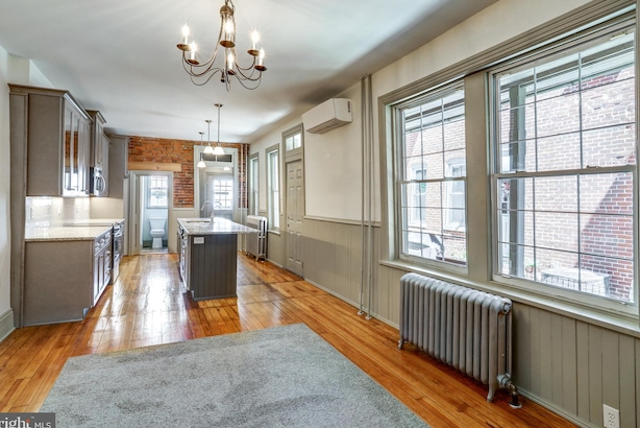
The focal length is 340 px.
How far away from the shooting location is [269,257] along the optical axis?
23.6 feet

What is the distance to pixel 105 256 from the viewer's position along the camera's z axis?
4505mm

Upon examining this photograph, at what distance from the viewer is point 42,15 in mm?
2620

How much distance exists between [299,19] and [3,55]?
288cm

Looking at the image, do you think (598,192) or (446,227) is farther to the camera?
(446,227)

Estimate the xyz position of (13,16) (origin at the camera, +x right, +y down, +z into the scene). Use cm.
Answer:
(-239, -154, 263)

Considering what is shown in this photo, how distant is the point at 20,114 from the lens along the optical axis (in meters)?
3.31

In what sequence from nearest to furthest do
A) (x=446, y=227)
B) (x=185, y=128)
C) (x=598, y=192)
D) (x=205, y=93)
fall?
1. (x=598, y=192)
2. (x=446, y=227)
3. (x=205, y=93)
4. (x=185, y=128)

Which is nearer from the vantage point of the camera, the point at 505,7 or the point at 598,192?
the point at 598,192

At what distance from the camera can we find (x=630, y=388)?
180 cm

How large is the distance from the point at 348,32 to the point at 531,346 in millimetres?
2760

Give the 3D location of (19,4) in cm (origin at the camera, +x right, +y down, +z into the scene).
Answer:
(-221, -154, 248)

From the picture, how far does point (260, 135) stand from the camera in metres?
7.45

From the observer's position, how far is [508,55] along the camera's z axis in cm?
239

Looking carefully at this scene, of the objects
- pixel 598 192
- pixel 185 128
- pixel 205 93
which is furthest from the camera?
pixel 185 128

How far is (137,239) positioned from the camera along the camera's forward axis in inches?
309

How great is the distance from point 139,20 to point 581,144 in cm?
327

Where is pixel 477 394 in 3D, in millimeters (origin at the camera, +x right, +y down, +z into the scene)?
(1077, 1228, 2339)

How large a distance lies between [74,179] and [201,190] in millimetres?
4164

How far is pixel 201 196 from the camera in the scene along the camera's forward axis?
8.22m

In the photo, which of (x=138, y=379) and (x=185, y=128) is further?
(x=185, y=128)

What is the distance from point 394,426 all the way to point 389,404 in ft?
0.71

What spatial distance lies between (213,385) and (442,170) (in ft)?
8.37
